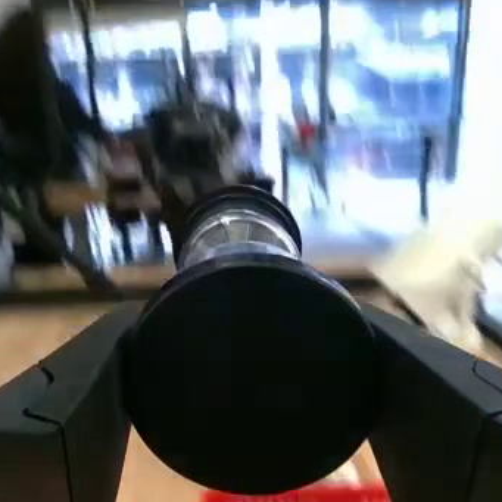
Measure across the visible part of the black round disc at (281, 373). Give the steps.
Real span ≈ 4.5 cm
Edge pixels: (125, 373), (376, 373)
Span in pixels = 376 − 125 = 251 px
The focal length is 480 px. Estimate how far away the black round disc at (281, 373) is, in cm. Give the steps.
Depth = focal length × real span ÷ span in pixels = 480 × 4.5 ÷ 251 = 8.6 cm
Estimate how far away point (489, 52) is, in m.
3.872
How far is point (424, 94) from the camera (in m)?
4.042
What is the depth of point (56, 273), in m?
0.885
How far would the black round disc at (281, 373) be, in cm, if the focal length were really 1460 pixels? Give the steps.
Depth = focal length × real span ÷ span in pixels = 1460 × 4.5 ÷ 251 = 26.2 cm
